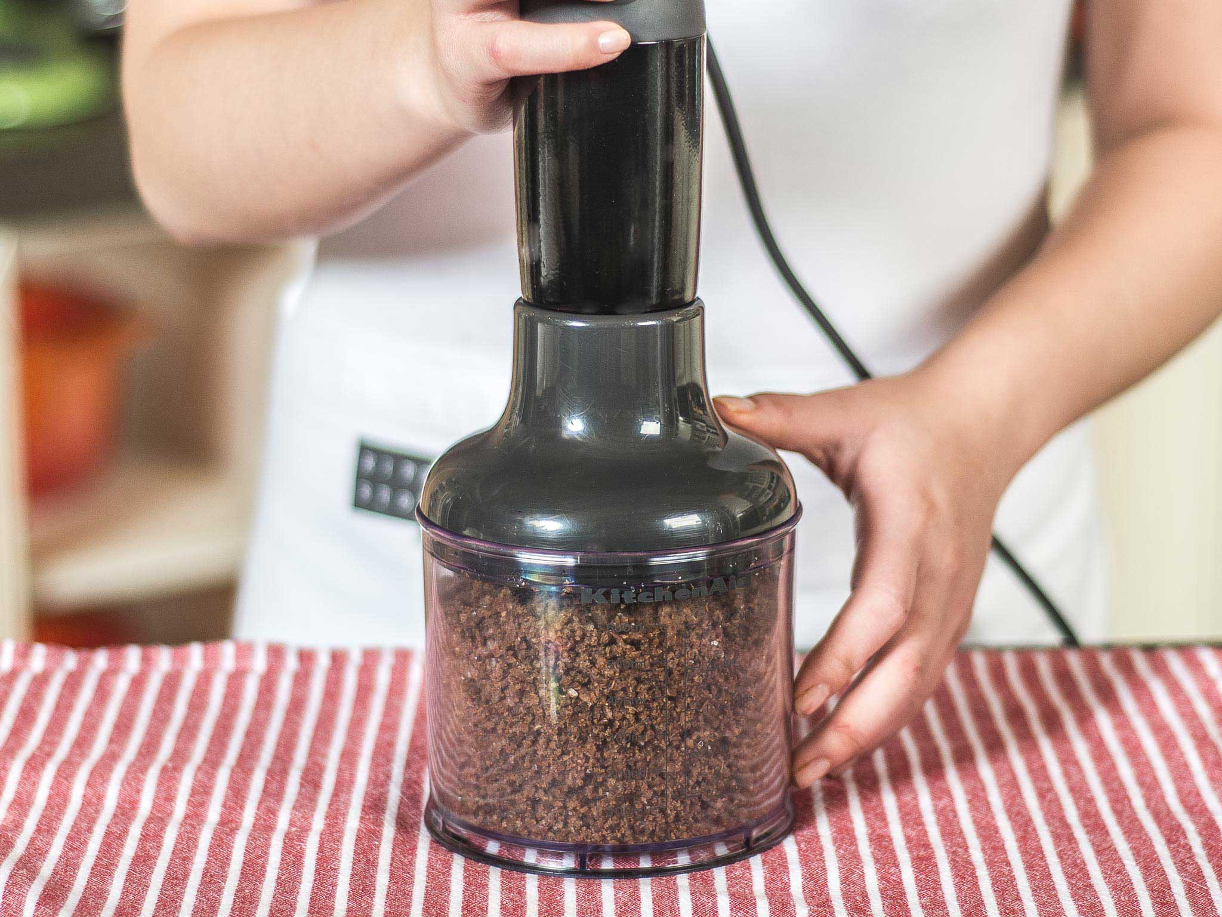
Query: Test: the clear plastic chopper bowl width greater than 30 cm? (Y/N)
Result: N.
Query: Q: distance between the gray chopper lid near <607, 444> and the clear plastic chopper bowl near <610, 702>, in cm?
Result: Roughly 8.4 cm.
